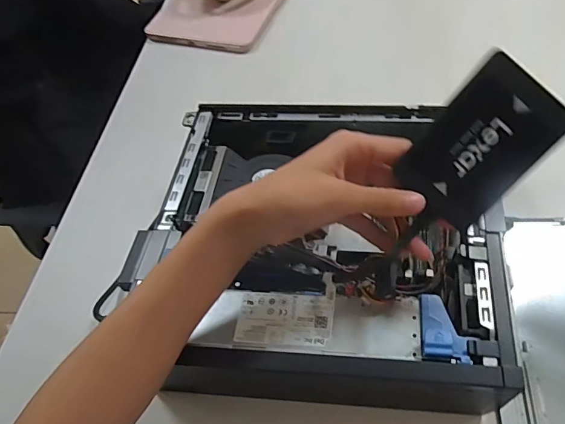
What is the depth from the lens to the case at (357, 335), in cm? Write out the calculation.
Edge pixels: (93, 311), (511, 311)
Actual span across the line of sight ≈ 41.7 cm
Apparent span = 511 - 93 = 418 px
Focal length ≈ 420 px
Depth = focal length · actual span / apparent span = 420 · 41.7 / 418 = 41.9 cm
